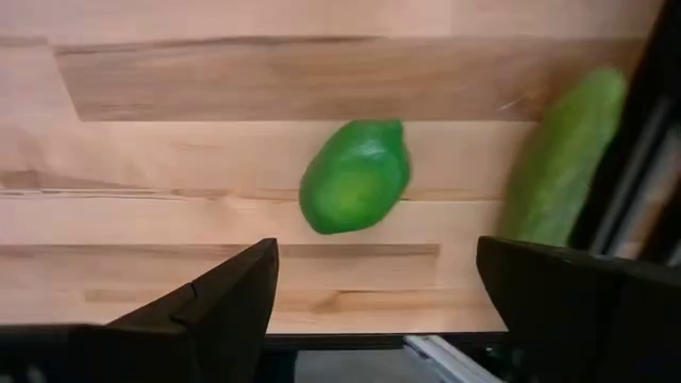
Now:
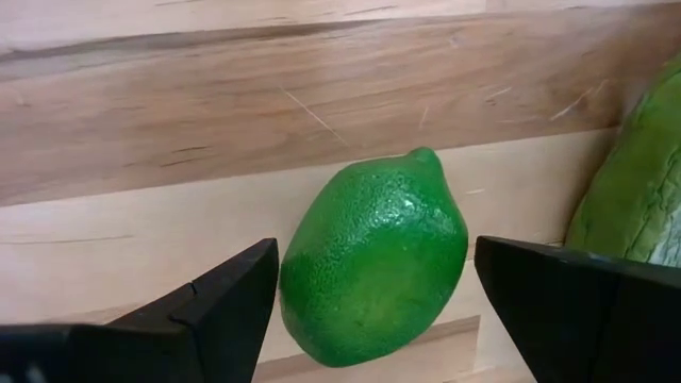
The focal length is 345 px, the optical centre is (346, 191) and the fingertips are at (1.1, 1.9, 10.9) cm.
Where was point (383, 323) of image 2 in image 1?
[350, 208]
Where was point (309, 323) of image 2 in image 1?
[309, 199]
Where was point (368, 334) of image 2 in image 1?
[341, 213]
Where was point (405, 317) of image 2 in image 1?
[363, 207]
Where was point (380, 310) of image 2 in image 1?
[348, 200]
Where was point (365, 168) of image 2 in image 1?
[358, 124]
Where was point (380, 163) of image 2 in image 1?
[367, 122]
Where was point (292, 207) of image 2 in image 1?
[317, 143]
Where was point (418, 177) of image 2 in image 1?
[385, 134]
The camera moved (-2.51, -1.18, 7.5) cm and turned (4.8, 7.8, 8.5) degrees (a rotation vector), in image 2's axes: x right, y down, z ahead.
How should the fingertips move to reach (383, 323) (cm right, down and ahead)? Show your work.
Same point in image 1: (350, 208)
Lens distortion: small
Corrected for the turn = (350, 208) rotated by (-4.8, -7.8, -8.5) degrees = (307, 240)
Shift in y = 240 − 323 = -83 px
Pixels from centre = 240 − 191 = 49 px
Depth = (focal length × move down − pixels from centre × move ahead) / shift = (345 × (-1.18) − 49 × 7.5) / (-83) = (-407.1 − 367.5) / (-83) = -774.6 / (-83) = 9.3 cm
Right of the camera = (x − centre x) × depth / focal length = (383 − 346) × 9.3 / 345 = 1.0 cm
Down from the camera = (y − centre y) × depth / focal length = (323 − 191) × 9.3 / 345 = 3.6 cm
From the fingertips = (right, down, depth) − fingertips = (1.0, 3.6, 9.3) − (1.1, 1.9, 10.9) = (-0.1, 1.7, -1.6) cm
Between the fingers? maybe
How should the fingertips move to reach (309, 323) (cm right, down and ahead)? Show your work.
Same point in image 1: (309, 199)
Lens distortion: small
Corrected for the turn = (309, 199) rotated by (-4.8, -7.8, -8.5) degrees = (264, 238)
Shift in y = 238 − 323 = -85 px
Pixels from centre = 238 − 191 = 47 px
Depth = (focal length × move down − pixels from centre × move ahead) / shift = (345 × (-1.18) − 47 × 7.5) / (-85) = (-407.1 − 352.5) / (-85) = -759.6 / (-85) = 8.9 cm
Right of the camera = (x − centre x) × depth / focal length = (309 − 346) × 8.9 / 345 = -1.0 cm
Down from the camera = (y − centre y) × depth / focal length = (323 − 191) × 8.9 / 345 = 3.4 cm
From the fingertips = (right, down, depth) − fingertips = (-1.0, 3.4, 8.9) − (1.1, 1.9, 10.9) = (-2.1, 1.5, -2.0) cm
Between the fingers? maybe
